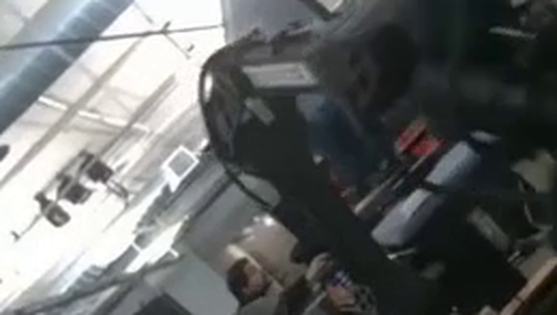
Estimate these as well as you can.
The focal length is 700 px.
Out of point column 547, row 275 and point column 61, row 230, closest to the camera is point column 547, row 275.
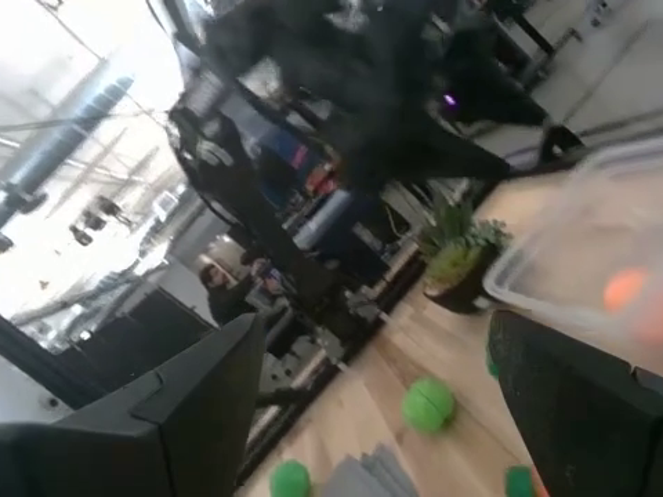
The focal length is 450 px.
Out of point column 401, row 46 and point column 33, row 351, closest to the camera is point column 401, row 46.
